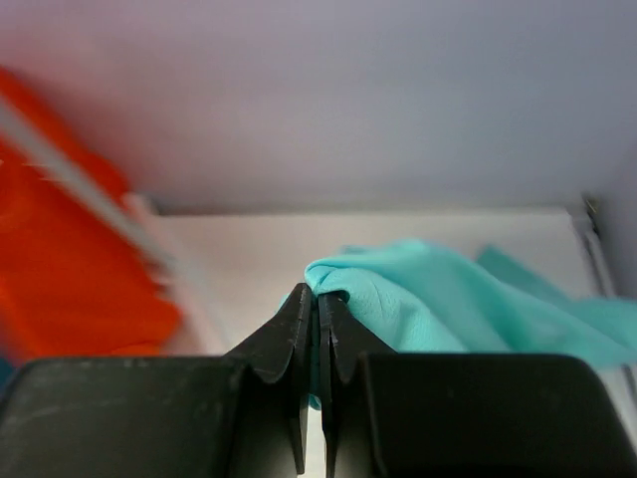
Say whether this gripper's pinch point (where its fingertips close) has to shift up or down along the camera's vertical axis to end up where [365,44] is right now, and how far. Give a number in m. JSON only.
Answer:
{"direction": "up", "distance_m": 0.228}

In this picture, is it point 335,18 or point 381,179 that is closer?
point 335,18

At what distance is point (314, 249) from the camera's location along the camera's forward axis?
620 mm

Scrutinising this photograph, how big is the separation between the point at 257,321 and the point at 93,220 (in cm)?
25.4

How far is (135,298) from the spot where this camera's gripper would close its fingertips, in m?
0.350

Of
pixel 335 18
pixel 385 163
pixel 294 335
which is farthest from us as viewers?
pixel 385 163

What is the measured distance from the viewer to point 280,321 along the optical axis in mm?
103

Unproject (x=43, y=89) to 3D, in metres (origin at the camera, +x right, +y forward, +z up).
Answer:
(-0.368, 0.525, 0.201)

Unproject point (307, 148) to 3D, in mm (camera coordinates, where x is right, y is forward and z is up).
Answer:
(-11, 569, 128)

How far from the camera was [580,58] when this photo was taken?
0.400m

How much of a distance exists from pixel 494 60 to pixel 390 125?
14.1 cm

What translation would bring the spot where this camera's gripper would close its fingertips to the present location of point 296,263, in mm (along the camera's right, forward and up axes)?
(-29, 462, -20)

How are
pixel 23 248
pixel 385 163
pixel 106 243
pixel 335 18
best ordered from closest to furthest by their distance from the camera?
1. pixel 23 248
2. pixel 335 18
3. pixel 106 243
4. pixel 385 163

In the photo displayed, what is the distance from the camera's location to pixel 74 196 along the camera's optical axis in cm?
42.0

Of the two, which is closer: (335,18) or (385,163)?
(335,18)

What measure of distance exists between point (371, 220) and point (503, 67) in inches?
11.29

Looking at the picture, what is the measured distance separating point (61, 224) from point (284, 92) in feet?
0.955

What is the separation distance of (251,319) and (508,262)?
37.5 cm

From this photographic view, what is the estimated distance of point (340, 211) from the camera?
65.6cm

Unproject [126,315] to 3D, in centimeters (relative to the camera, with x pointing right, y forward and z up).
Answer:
(-19.4, 40.2, -8.0)

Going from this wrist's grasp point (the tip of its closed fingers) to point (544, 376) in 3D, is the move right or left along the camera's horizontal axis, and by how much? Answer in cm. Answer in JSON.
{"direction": "right", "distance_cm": 1.9}

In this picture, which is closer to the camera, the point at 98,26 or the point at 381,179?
the point at 98,26

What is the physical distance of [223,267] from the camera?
0.630 m

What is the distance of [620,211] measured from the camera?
54.5cm

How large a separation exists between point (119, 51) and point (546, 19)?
18.44 inches

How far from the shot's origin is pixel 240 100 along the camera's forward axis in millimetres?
510

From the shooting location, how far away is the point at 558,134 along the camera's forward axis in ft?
1.598
